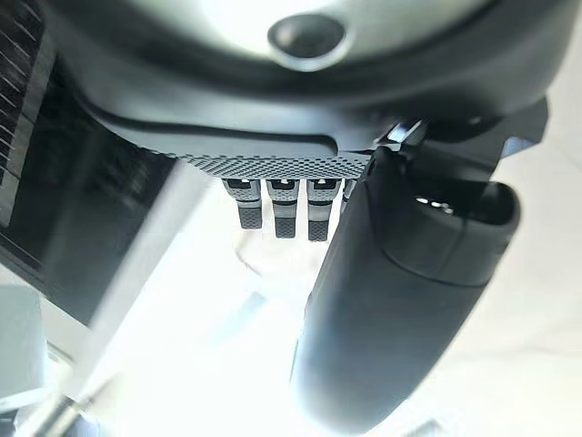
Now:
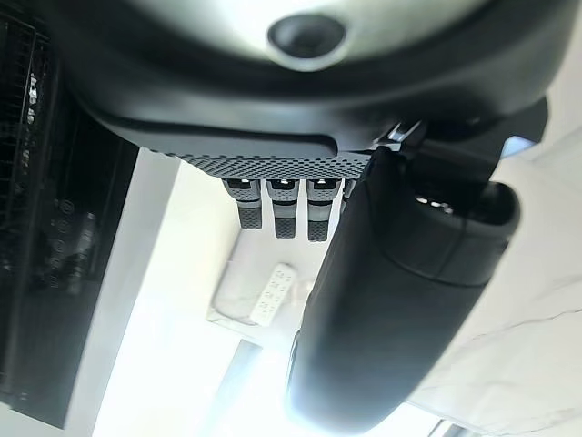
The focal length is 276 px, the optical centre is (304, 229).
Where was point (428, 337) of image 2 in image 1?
on the gripper
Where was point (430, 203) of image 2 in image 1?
on the gripper
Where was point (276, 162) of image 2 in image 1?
on the gripper
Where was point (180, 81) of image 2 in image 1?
on the gripper
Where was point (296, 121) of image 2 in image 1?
on the gripper
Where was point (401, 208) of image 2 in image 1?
on the gripper
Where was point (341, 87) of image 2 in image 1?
on the gripper
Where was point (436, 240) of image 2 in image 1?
on the gripper
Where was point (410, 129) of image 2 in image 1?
on the gripper
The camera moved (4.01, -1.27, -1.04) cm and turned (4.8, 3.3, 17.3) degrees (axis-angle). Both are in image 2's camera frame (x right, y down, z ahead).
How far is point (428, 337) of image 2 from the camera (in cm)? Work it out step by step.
Match in image 1: it moves with the camera, so can't triangulate
Depth by eye ≈ 7.5 cm
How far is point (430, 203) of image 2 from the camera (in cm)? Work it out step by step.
Match in image 1: it moves with the camera, so can't triangulate
Depth by eye ≈ 6.1 cm
